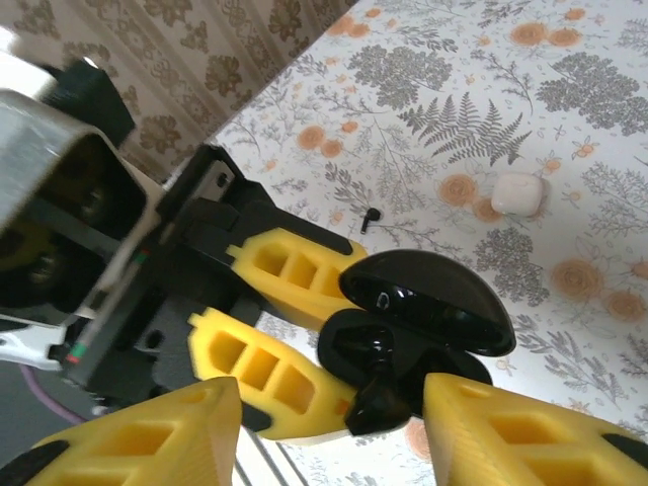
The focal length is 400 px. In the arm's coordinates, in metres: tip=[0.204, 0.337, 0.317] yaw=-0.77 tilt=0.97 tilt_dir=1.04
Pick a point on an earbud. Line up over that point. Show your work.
Earbud: at (390, 400)
Going straight down, the gripper lands at: (347, 399)
Offset right in the image ~ 0.013 m
Offset up in the image ~ -0.002 m
Image right, in the arm's axes = (cos(yaw), sin(yaw)) = (cos(-0.77), sin(-0.77)) = (0.718, -0.696)
Image up, in the arm's axes = (-sin(yaw), cos(yaw)) = (0.696, 0.718)
Move = offset right * image right + offset up * image up = 0.013 * (0.718, -0.696) + (-0.002) * (0.696, 0.718) = (0.008, -0.010) m
Goal = tip + move = (0.204, 0.337) + (0.008, -0.010) = (0.212, 0.327) m
Length of the move = sqrt(0.008**2 + (-0.010)**2) = 0.013 m
Lined up to begin with (within 0.02 m)? 0.013 < 0.02, so yes
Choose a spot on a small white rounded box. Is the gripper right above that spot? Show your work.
Small white rounded box: at (516, 193)
Going straight down, the gripper lands at: (347, 399)
Offset right in the image ~ 0.107 m
Offset up in the image ~ 0.213 m
Image right, in the arm's axes = (cos(yaw), sin(yaw)) = (cos(-0.77), sin(-0.77)) = (0.718, -0.696)
Image up, in the arm's axes = (-sin(yaw), cos(yaw)) = (0.696, 0.718)
Move = offset right * image right + offset up * image up = 0.107 * (0.718, -0.696) + 0.213 * (0.696, 0.718) = (0.225, 0.078) m
Goal = tip + move = (0.204, 0.337) + (0.225, 0.078) = (0.429, 0.415) m
Length of the move = sqrt(0.225**2 + 0.078**2) = 0.238 m
Lined up (within 0.02 m)? 0.238 >= 0.02, so no
